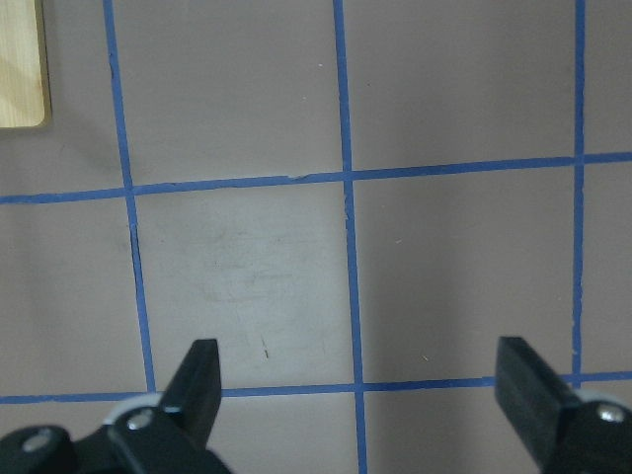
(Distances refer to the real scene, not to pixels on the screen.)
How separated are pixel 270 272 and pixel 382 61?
250 mm

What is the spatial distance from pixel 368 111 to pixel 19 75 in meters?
0.368

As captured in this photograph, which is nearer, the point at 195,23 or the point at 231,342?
the point at 195,23

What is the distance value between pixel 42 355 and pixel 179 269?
19.4cm

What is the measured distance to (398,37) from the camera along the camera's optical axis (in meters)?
0.466

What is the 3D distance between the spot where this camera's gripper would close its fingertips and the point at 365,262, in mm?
342

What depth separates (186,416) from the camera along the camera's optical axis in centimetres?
11.1

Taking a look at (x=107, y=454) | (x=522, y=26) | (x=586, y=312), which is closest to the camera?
(x=107, y=454)

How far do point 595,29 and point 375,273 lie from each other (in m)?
0.329

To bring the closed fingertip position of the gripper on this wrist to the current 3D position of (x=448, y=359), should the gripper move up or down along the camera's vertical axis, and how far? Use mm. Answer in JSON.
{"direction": "down", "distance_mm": 99}

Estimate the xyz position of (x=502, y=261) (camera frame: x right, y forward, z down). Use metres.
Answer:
(0.190, 0.492, 0.028)

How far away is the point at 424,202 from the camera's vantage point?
0.488 m

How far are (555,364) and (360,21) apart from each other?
16.55 inches

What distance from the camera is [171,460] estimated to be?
0.262 ft

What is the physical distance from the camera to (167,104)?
486 mm

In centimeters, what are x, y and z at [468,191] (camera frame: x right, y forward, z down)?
(15.1, 48.4, -4.6)

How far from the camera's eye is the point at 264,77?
478 mm

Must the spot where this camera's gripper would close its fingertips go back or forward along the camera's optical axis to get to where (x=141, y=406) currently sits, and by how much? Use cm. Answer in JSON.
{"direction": "back", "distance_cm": 5.5}

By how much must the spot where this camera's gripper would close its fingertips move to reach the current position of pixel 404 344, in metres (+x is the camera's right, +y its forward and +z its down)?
(0.077, 0.350, 0.081)

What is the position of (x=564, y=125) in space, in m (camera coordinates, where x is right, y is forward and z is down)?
(0.245, 0.471, -0.112)

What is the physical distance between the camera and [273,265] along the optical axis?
0.504 m

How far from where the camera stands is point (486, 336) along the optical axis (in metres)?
0.504

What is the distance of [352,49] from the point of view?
1.542ft

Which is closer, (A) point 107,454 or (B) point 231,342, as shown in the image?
(A) point 107,454

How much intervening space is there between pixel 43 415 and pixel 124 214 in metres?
0.262

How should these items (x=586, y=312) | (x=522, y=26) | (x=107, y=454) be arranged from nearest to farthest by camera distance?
(x=107, y=454)
(x=522, y=26)
(x=586, y=312)
